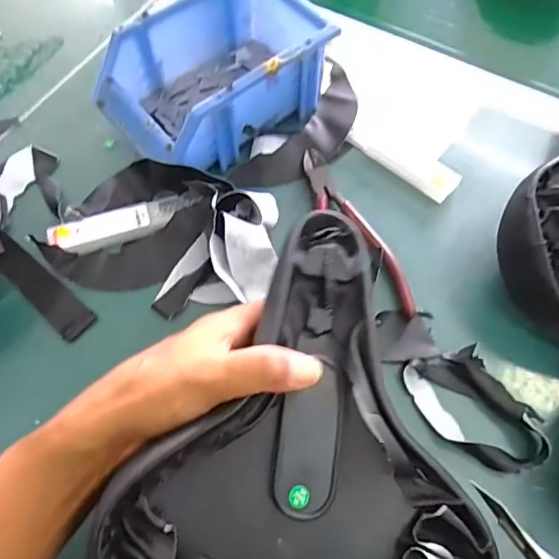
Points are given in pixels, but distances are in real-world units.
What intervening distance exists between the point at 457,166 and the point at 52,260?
1.101ft

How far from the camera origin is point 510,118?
44.6 cm

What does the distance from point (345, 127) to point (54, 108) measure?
27.4cm

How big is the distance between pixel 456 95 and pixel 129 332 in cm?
36.3

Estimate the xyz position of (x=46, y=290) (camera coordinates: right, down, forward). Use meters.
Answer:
(-0.172, 0.008, 0.360)

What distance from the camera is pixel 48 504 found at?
0.233 meters

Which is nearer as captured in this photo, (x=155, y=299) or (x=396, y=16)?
(x=155, y=299)

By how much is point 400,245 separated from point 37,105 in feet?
1.176

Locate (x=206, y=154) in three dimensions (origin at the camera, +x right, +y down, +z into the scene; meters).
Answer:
(-0.059, -0.101, 0.396)

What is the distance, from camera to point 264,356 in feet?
0.754

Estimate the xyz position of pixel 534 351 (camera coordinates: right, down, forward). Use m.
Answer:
(0.176, 0.050, 0.352)

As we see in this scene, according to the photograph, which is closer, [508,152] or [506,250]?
[506,250]

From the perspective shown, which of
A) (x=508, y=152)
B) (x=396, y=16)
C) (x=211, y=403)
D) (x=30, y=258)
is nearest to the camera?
(x=211, y=403)

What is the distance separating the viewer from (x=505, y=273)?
35.7 centimetres

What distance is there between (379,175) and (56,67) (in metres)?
0.339

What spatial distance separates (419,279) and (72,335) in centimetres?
26.2

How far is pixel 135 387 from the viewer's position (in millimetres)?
240

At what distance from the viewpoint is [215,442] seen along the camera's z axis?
23.6cm

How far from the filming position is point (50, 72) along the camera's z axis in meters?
0.478

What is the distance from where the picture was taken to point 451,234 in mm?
400

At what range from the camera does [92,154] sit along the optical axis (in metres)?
0.429

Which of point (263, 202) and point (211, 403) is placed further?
point (263, 202)

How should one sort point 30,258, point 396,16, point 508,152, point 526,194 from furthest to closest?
point 396,16
point 508,152
point 30,258
point 526,194
